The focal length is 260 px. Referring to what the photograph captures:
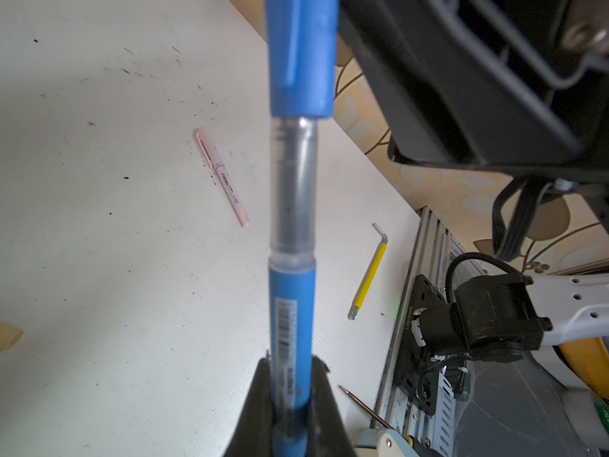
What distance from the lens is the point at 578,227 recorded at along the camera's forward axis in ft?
1.717

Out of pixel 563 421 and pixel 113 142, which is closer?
pixel 113 142

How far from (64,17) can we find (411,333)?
0.593 m

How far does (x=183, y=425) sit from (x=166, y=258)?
13.3 cm

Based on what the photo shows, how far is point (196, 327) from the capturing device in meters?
0.234

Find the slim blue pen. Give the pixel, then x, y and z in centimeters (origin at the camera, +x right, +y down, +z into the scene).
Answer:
[291,300], at (-0.3, 1.5, 5.7)

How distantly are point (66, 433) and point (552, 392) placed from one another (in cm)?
82.5

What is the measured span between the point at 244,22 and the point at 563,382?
3.286ft

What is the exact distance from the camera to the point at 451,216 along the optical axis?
623 mm

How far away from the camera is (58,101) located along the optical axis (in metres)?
0.245

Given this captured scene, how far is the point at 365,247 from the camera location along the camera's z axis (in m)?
0.428

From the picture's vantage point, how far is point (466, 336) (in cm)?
33.2

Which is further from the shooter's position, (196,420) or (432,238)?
(432,238)

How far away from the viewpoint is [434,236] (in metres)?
0.583

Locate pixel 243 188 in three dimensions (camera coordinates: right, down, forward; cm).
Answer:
(-8.2, -5.0, 33.4)

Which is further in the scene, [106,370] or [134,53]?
[134,53]

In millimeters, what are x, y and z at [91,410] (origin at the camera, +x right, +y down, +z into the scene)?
(-151, 121, 173)

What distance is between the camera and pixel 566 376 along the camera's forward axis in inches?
23.08
